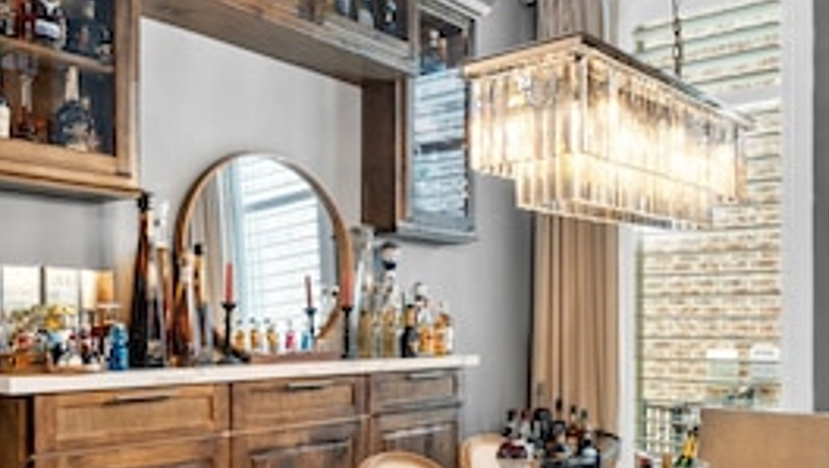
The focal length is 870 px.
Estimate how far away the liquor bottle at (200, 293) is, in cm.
271.5
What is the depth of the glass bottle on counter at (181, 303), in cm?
259.2
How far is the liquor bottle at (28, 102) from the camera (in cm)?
229.1
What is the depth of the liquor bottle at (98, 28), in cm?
240.0
